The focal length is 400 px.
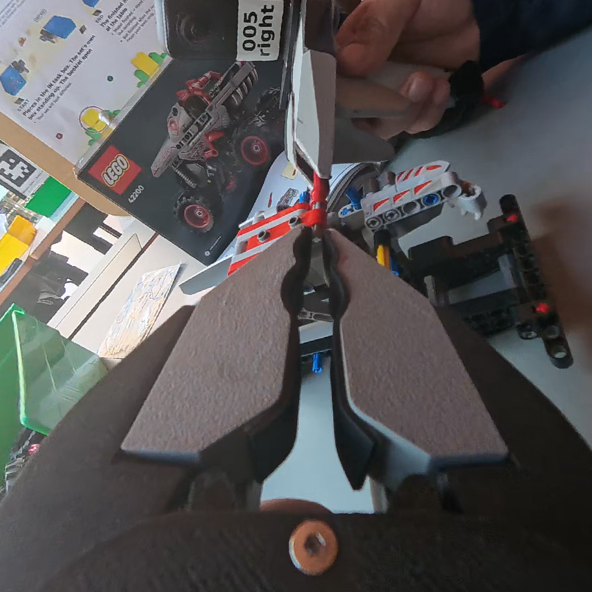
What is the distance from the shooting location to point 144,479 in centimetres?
6.4

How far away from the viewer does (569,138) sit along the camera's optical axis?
7.64 inches

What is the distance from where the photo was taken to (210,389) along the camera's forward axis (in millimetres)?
77

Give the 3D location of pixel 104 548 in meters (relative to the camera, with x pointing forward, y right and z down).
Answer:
(0.054, -0.024, 0.031)

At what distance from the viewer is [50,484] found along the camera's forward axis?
0.064 m

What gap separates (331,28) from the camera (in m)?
0.183

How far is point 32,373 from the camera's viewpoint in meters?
0.280

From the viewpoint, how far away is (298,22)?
20.8cm

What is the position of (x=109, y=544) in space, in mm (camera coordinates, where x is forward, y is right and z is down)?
(54, -23, 31)

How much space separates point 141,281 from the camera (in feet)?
1.731

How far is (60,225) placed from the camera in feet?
5.395

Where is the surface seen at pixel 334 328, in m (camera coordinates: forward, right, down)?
(0.093, 0.009, 0.007)
